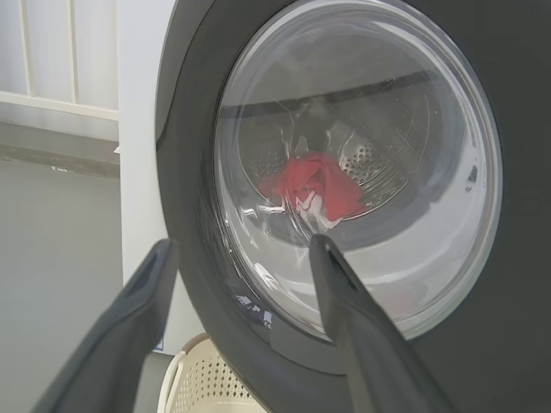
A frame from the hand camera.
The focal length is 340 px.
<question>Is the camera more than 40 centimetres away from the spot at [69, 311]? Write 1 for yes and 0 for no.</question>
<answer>1</answer>
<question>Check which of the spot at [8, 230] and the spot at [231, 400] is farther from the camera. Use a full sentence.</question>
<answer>When the spot at [8, 230] and the spot at [231, 400] are compared by camera distance, the farther is the spot at [8, 230].</answer>
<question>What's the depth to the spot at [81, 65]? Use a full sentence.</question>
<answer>The picture puts the spot at [81, 65] at a depth of 106.7 centimetres.</answer>
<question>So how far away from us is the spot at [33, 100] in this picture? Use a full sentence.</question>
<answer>Relative to the camera, the spot at [33, 100] sits at a depth of 112.3 centimetres.</answer>
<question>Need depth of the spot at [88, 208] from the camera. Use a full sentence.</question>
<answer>The camera sees the spot at [88, 208] at a depth of 100.3 centimetres.</answer>
